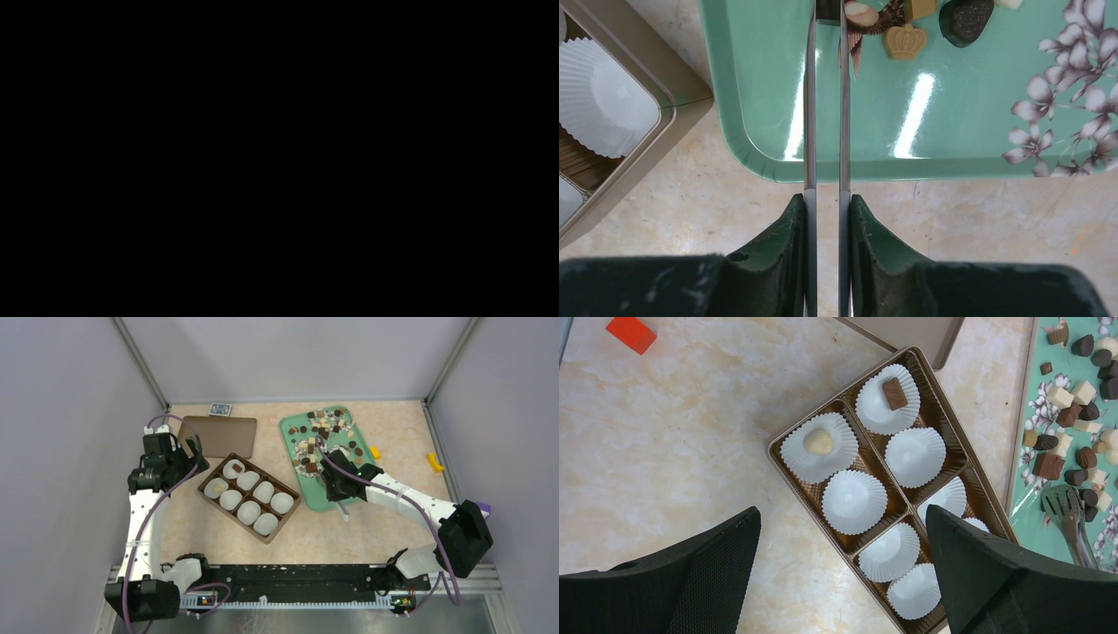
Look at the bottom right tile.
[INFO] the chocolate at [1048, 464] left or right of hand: Right.
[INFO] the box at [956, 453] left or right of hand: Right.
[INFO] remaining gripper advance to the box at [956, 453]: 172 millimetres.
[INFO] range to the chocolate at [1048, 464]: 426 millimetres.
